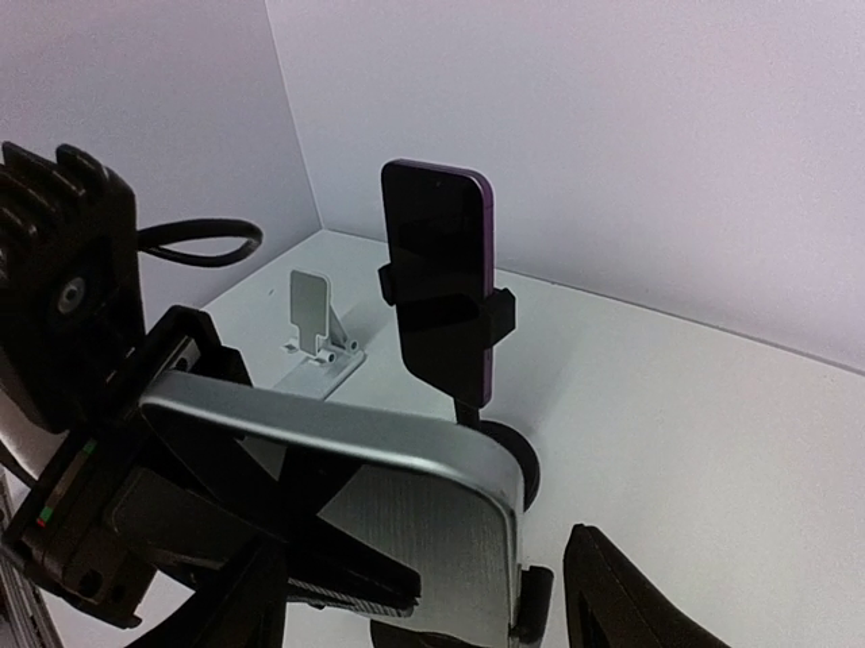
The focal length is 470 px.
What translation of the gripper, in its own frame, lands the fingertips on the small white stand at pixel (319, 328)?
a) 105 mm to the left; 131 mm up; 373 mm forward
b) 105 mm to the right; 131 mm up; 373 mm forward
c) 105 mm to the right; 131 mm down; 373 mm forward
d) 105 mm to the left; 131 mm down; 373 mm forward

d

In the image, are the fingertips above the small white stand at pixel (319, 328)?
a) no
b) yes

a

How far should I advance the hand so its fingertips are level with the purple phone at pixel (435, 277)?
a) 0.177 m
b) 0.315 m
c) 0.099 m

a

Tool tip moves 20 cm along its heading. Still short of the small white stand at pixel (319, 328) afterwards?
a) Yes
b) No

a

